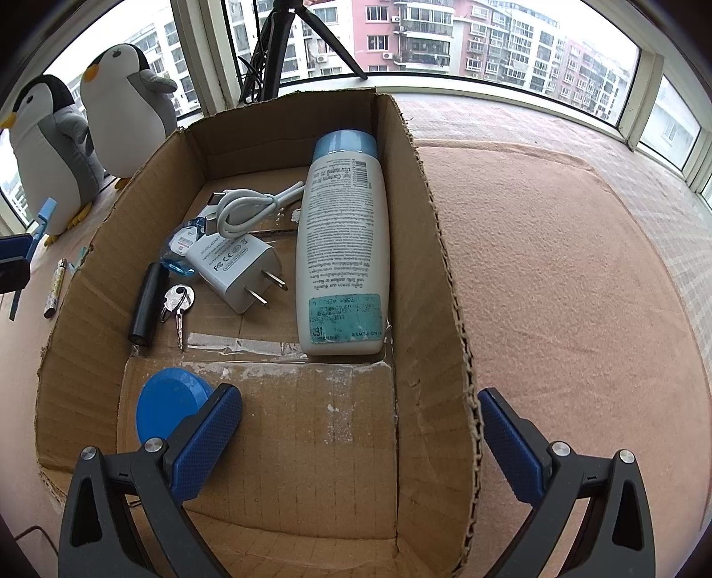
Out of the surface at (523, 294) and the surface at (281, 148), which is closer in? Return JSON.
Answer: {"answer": "surface at (523, 294)"}
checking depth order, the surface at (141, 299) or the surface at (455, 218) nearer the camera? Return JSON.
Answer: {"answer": "surface at (141, 299)"}
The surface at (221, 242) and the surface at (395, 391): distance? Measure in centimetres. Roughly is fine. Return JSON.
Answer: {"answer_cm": 10}
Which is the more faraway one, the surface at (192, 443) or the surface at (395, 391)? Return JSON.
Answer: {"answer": "surface at (395, 391)"}
